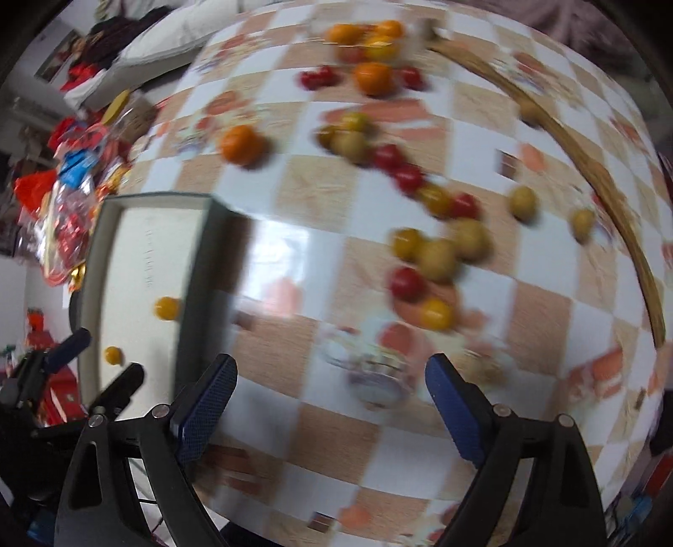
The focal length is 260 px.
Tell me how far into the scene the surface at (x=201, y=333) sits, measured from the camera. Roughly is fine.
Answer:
20 centimeters from the camera.
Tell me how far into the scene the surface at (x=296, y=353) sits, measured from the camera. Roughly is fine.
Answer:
19 centimeters from the camera.
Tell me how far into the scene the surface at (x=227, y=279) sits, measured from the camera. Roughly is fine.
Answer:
20 centimeters from the camera.
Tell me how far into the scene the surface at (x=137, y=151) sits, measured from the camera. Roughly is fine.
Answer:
44 centimeters from the camera.
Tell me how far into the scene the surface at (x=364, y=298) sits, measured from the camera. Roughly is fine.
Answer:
18 centimeters from the camera.
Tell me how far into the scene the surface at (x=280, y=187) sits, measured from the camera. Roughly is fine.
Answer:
20 centimeters from the camera.
